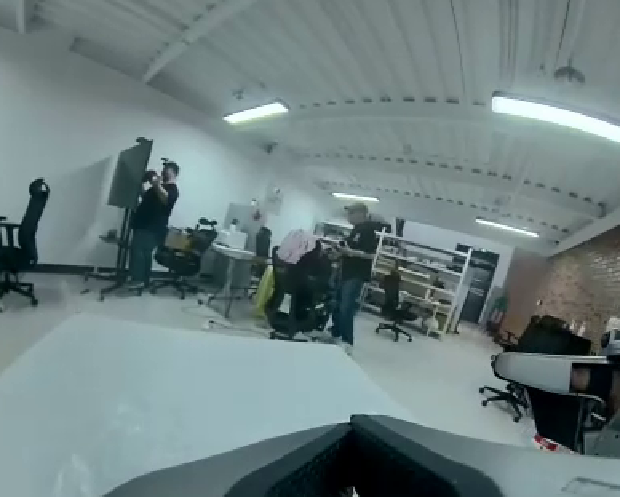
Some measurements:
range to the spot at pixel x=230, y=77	2.84 m
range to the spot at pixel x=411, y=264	4.60 m
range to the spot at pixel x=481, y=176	3.02 m
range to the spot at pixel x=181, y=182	3.59 m
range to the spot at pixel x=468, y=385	2.18 m
